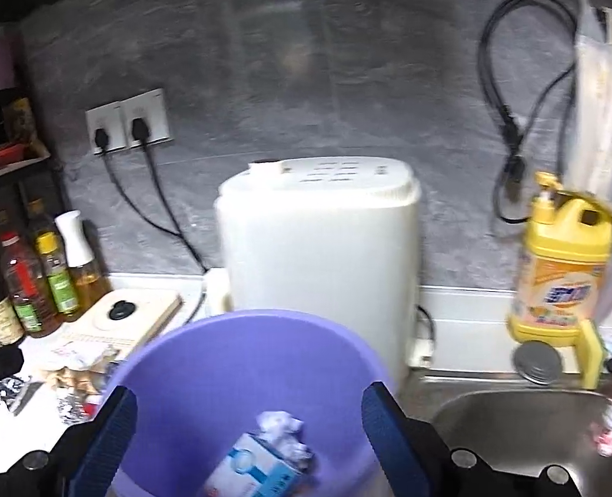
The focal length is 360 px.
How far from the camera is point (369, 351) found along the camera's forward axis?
0.242 metres

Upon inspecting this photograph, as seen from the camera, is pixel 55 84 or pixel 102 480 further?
pixel 55 84

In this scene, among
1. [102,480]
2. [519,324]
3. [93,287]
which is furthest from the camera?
[93,287]

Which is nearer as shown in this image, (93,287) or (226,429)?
(226,429)

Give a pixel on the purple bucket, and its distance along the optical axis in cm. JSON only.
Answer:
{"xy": [153, 412], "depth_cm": 24.9}

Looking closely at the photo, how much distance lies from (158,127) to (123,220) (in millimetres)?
202

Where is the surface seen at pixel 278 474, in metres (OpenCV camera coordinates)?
(-0.017, 0.176, 0.244)

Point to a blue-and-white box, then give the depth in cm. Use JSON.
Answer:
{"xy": [254, 479], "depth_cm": 24.2}

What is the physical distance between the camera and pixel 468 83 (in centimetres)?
41.7

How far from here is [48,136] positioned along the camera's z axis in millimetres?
575

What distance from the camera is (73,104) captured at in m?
0.539

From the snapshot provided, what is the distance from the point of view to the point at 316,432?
301 mm

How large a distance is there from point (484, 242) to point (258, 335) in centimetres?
37.7

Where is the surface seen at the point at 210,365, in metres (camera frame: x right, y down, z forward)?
(-0.080, 0.100, 0.292)

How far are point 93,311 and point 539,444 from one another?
0.789 meters

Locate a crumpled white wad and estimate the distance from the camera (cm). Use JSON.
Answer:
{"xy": [280, 426], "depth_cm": 29.8}

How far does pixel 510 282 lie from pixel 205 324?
46.5 centimetres

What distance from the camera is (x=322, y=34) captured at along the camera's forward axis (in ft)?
1.424

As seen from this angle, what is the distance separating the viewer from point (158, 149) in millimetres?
548

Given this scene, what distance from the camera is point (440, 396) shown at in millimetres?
398
